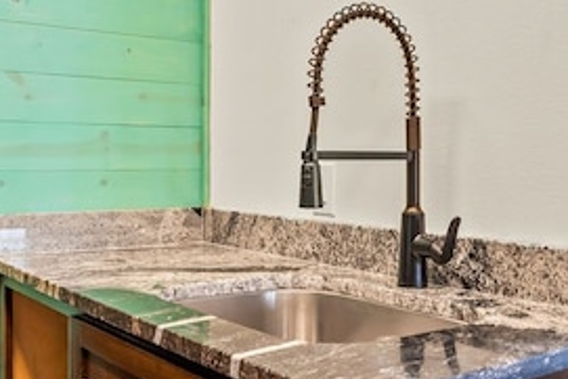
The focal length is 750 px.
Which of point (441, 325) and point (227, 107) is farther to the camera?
point (227, 107)

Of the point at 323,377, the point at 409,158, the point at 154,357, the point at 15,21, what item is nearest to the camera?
the point at 323,377

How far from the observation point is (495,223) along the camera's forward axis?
1.43 m

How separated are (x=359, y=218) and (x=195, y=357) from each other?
2.41 feet

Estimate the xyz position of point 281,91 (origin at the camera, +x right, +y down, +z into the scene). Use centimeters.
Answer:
(-1, -26, 196)

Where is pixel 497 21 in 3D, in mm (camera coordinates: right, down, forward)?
(400, -315, 1399)

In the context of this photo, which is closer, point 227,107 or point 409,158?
point 409,158

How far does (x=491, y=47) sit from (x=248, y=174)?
0.86 meters

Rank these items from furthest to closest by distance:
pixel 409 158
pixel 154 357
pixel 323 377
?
pixel 409 158 > pixel 154 357 > pixel 323 377

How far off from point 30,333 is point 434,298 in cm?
102

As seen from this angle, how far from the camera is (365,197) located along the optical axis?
67.3 inches

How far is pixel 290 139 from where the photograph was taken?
1.93 m

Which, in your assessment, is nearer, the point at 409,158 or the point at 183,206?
the point at 409,158

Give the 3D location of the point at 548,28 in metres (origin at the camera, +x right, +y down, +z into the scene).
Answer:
(0.47, -0.29, 1.32)

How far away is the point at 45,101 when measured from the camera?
6.39 ft

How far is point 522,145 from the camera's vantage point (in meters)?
1.37

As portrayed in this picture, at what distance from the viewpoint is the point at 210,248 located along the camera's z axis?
210 cm

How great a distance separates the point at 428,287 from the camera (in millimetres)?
1477

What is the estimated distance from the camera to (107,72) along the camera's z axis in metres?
2.05

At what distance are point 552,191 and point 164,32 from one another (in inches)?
48.8

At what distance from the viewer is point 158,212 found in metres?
2.15

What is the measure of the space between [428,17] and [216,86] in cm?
83

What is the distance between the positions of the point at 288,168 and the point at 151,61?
20.9 inches
